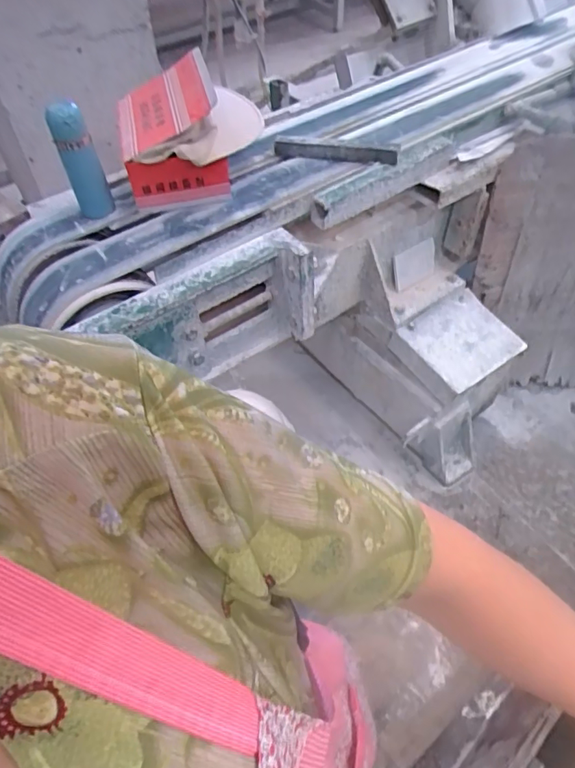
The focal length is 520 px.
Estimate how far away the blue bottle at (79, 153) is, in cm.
94.8
